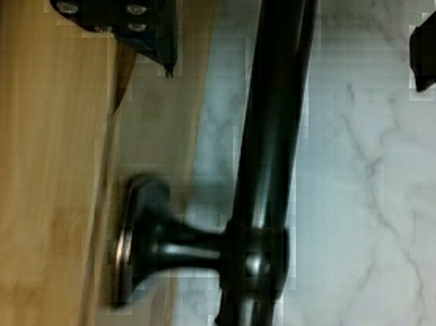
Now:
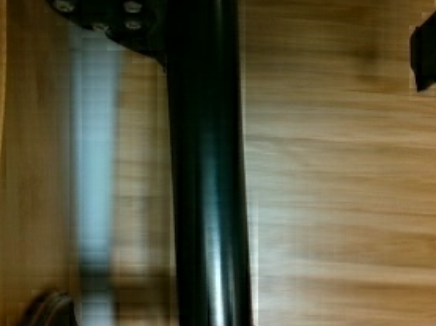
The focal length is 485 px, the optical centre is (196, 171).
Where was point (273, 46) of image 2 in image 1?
out of view
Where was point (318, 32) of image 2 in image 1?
out of view
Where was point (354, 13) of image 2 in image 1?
out of view
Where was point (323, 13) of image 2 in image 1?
out of view
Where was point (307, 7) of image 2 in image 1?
out of view
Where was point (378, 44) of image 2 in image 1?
out of view
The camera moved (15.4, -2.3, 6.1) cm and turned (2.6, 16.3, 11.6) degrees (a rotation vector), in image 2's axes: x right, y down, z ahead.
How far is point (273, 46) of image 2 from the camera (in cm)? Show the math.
Match in image 1: out of view, so can't triangulate
Depth by eye ≈ 20.8 cm
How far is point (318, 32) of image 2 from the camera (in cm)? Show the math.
Match in image 1: out of view, so can't triangulate
Depth by eye ≈ 20.9 cm
